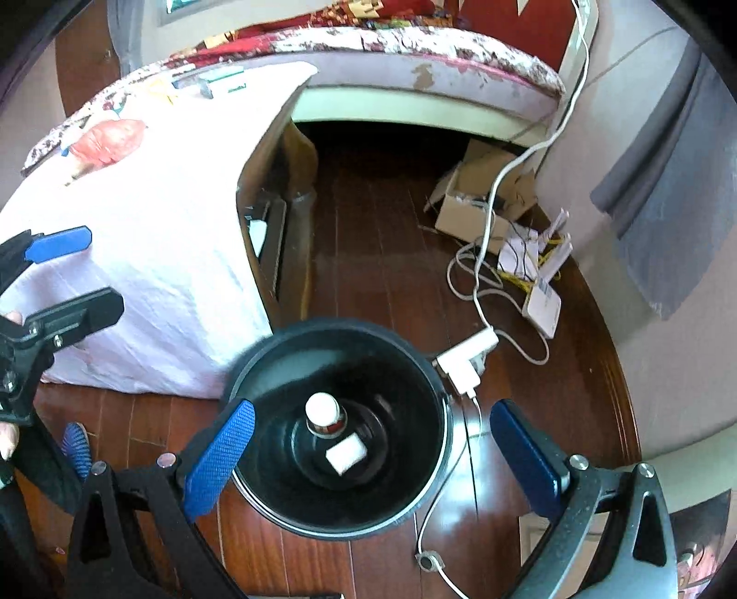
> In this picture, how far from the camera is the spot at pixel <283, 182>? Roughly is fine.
626 mm.
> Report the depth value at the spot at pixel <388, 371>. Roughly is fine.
361 mm.
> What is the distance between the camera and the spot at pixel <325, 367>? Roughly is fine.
403 mm.
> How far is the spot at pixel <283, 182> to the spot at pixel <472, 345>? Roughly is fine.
578 mm.
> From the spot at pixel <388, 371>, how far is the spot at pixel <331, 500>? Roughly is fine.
211 mm.
